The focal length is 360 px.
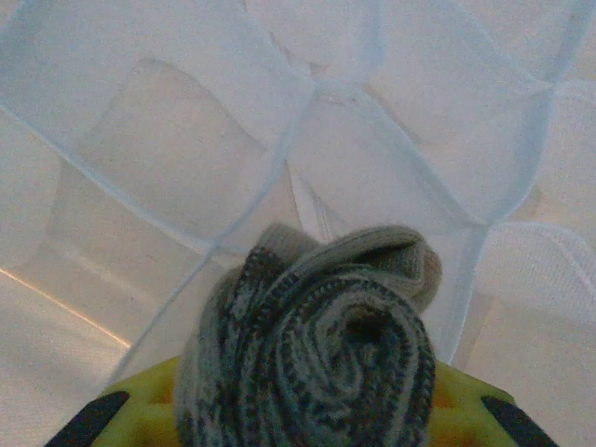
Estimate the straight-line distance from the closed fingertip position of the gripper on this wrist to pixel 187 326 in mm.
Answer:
103

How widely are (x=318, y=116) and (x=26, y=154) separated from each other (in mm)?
147

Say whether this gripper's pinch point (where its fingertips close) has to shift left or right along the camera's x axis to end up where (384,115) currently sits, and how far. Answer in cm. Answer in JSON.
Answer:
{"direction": "right", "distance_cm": 4.9}

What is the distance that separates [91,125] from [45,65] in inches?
1.44

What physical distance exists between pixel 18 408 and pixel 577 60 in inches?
14.81

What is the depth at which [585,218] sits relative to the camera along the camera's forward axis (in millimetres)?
232

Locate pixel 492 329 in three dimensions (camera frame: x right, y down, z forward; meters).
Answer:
(0.113, 0.062, 0.210)

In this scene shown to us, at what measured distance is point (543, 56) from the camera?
0.771ft

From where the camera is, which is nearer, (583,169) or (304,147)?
(304,147)

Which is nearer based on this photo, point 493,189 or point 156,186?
point 156,186

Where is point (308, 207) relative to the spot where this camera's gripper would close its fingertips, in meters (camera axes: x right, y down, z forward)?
(0.005, -0.043, 0.104)

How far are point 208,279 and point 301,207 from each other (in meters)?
0.061

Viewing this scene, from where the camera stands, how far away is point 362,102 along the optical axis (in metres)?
0.207

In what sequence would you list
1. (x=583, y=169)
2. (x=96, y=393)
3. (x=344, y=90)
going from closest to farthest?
1. (x=96, y=393)
2. (x=344, y=90)
3. (x=583, y=169)

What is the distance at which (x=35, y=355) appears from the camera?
0.541 ft

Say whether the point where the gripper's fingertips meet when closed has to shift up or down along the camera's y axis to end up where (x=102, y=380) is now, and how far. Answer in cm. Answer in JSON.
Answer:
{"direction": "down", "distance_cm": 4.0}

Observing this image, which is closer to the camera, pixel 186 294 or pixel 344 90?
pixel 186 294

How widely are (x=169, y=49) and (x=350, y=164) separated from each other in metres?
0.114

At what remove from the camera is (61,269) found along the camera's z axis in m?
0.171

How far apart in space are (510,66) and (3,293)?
1.016ft

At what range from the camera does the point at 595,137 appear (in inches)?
9.50

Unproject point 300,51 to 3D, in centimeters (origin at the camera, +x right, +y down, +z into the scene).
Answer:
(0.1, -9.5, 20.1)

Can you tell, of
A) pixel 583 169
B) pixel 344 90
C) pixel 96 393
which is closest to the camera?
pixel 96 393

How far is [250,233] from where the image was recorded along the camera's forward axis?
18.9cm

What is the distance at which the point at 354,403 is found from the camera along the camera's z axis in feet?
0.198

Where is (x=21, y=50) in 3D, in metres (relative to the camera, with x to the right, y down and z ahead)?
(-0.135, -0.084, 0.176)

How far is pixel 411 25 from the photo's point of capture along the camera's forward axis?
0.217 meters
